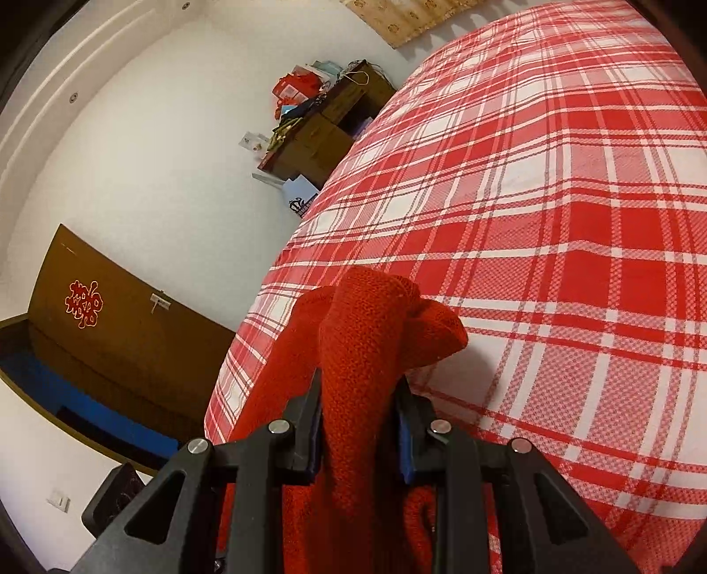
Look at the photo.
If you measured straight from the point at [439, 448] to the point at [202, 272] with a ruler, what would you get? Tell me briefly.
Roughly 2.00m in a straight line.
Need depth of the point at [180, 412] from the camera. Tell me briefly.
Depth: 1.61m.
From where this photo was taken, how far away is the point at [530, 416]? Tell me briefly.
Depth: 0.10m.
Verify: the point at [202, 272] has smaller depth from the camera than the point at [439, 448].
no
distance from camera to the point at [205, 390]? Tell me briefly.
The point at [205, 390] sits about 1.69m away.
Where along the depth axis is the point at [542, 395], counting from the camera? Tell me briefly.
That's 0.10m.
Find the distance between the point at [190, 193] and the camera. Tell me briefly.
The camera is 1.56m from the point at [190, 193].
